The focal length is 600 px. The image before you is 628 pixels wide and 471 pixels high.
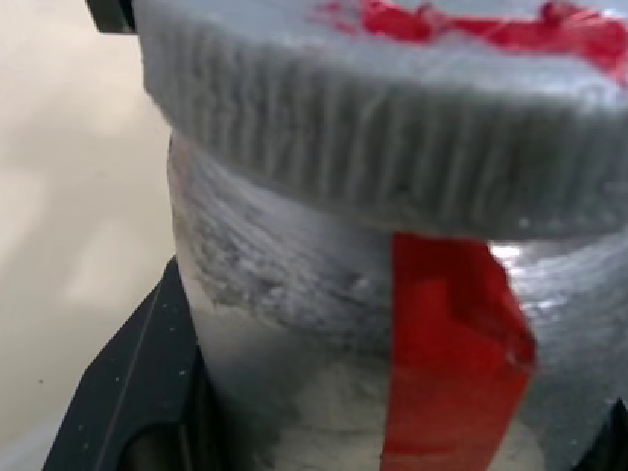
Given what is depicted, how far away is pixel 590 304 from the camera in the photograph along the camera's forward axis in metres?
0.054

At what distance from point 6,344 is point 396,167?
21.0cm

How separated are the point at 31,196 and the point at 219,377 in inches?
9.39

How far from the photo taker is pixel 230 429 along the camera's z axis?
0.067m

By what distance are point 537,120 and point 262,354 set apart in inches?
1.26

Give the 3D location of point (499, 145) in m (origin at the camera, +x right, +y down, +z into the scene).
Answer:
(0.014, -0.007, 0.046)

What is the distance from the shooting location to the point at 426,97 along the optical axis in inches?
1.75

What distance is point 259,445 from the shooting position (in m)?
0.064

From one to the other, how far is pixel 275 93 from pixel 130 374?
0.116 feet

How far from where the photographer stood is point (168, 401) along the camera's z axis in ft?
0.201

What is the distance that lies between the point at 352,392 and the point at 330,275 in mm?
11

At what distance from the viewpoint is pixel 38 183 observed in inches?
10.78

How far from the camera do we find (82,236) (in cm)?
25.3

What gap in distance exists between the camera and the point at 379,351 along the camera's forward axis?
53 millimetres

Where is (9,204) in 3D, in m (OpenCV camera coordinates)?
(-0.134, -0.014, 0.264)

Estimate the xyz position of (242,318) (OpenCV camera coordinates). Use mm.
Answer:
(-7, 8, 57)

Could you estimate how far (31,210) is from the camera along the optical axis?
26.2 cm

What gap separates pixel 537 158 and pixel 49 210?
25.4 centimetres
